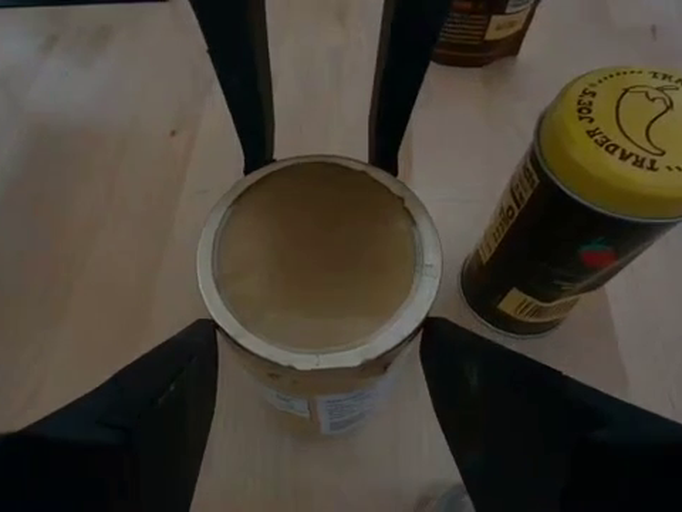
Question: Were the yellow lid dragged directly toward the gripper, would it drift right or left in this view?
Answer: left

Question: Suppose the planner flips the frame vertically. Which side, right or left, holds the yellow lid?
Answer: right

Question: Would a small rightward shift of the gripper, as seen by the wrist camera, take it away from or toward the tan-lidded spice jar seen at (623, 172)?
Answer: toward

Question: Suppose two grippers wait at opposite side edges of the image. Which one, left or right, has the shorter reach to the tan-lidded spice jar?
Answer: right

